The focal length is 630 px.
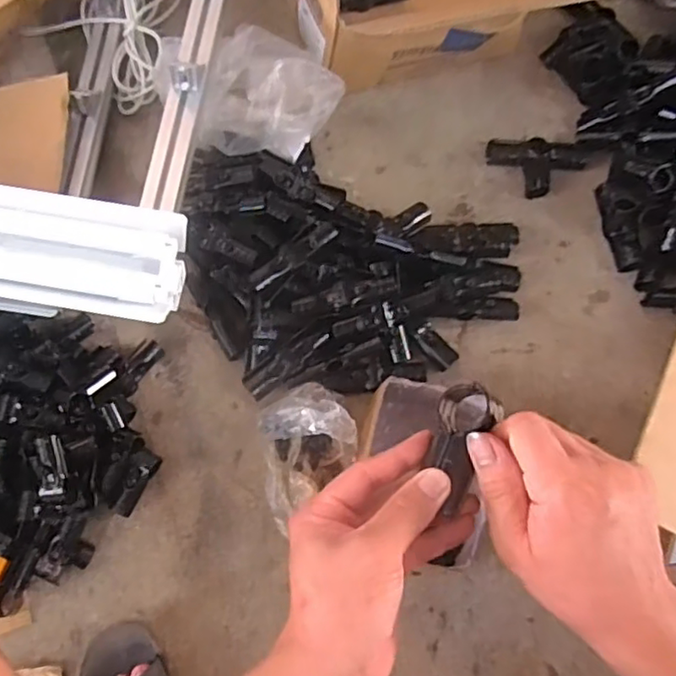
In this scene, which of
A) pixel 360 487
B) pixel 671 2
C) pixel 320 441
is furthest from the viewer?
pixel 671 2

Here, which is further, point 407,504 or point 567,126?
point 567,126

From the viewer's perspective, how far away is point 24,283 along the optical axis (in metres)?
0.631

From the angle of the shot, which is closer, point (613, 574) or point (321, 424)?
point (613, 574)

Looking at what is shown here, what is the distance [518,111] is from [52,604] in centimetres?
92.6

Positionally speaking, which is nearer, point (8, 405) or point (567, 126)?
point (8, 405)

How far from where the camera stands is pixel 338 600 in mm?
325

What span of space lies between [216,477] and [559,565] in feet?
1.586

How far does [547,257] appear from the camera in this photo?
0.930 metres

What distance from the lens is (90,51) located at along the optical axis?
927 mm

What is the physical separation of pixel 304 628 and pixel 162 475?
17.96 inches

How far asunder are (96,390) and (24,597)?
255 mm

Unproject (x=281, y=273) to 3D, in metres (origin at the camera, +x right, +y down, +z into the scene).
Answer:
(-0.075, -0.078, 0.781)

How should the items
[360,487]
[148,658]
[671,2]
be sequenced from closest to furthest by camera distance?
[360,487] → [148,658] → [671,2]

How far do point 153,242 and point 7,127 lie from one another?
1.273 feet

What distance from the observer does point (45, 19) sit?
3.310 feet

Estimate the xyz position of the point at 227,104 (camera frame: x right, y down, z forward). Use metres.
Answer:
(-0.159, -0.321, 0.876)

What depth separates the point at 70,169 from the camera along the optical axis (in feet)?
2.743

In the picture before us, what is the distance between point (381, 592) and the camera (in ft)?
1.085

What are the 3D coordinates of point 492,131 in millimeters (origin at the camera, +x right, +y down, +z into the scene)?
(213, -295, 976)

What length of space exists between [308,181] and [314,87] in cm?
12.3

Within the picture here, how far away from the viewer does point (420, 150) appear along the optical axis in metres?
0.976

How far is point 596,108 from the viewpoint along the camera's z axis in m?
1.010
